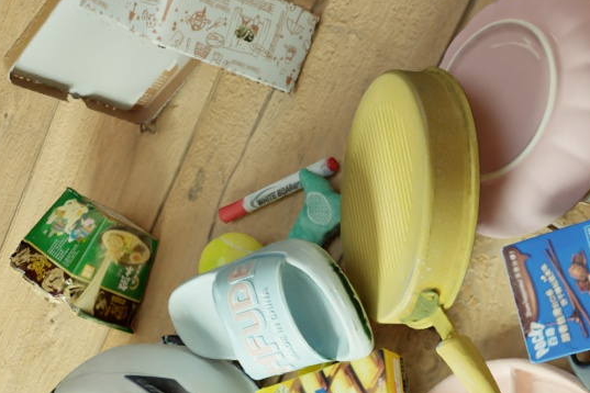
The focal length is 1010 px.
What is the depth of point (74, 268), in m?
1.000
